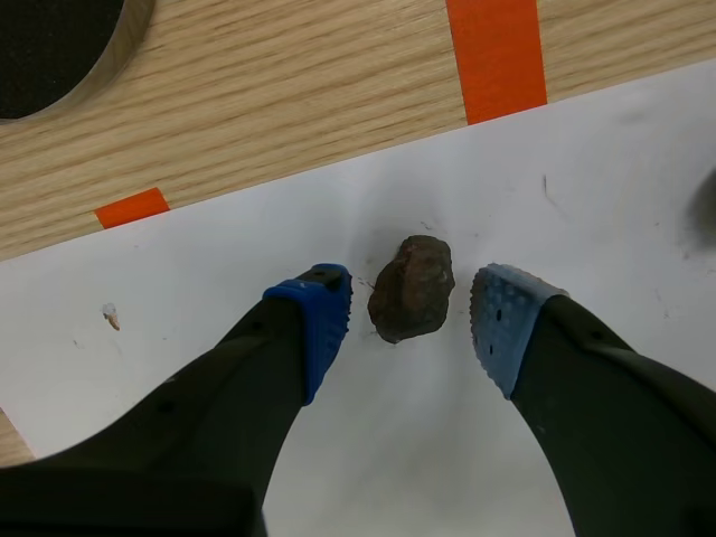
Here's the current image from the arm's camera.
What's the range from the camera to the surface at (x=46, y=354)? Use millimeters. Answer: 132 millimeters
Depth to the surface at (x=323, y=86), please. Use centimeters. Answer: 10.3 centimeters
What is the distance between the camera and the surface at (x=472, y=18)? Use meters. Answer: 0.097 meters
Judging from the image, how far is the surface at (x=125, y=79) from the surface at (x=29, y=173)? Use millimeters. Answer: 37 millimeters
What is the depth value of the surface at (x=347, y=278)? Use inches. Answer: 4.6 inches
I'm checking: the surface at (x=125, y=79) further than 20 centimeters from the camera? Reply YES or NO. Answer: NO
